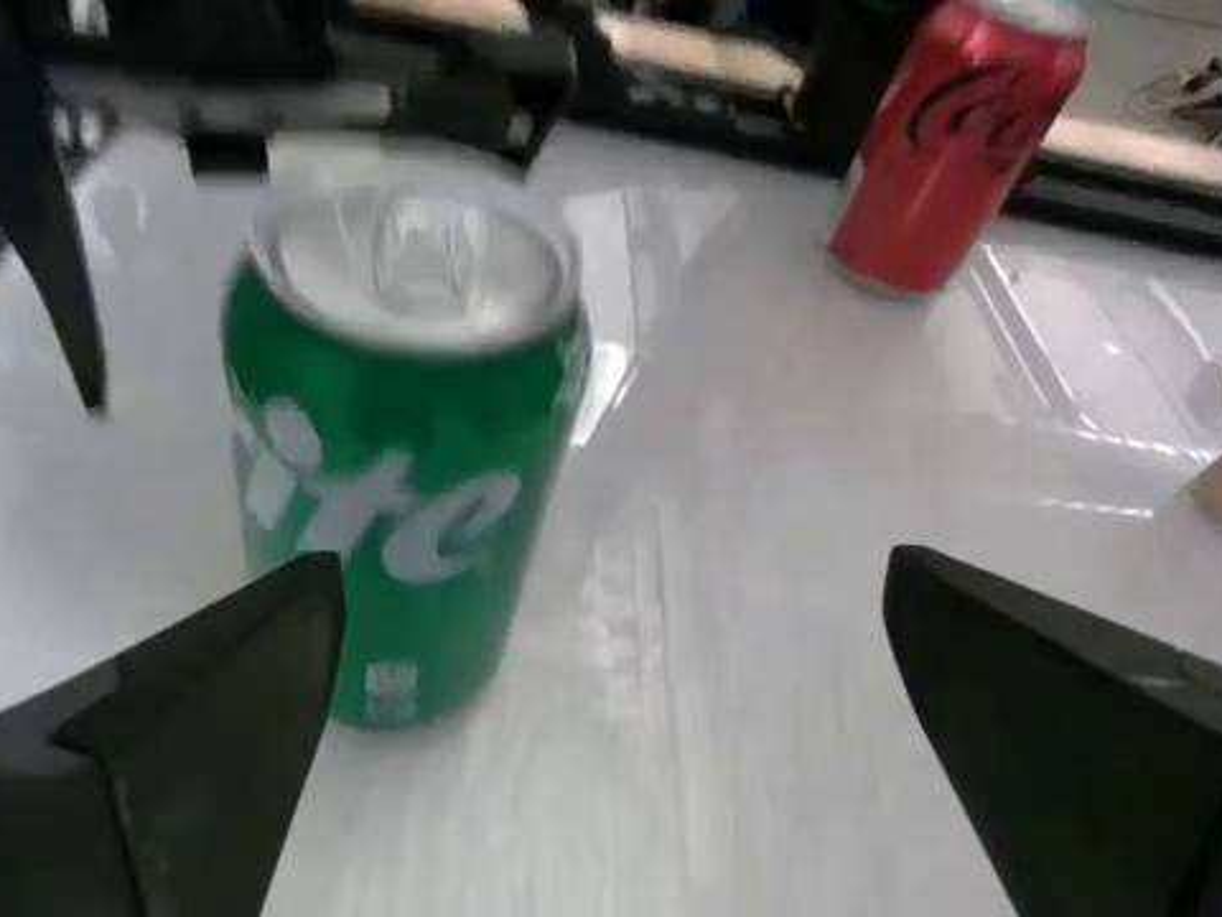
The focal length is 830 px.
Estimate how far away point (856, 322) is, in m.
0.367
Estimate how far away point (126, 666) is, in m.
0.072
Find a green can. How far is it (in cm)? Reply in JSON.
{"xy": [403, 329], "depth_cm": 12.3}
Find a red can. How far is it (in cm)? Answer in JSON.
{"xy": [991, 67], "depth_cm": 31.1}
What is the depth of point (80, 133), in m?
0.355
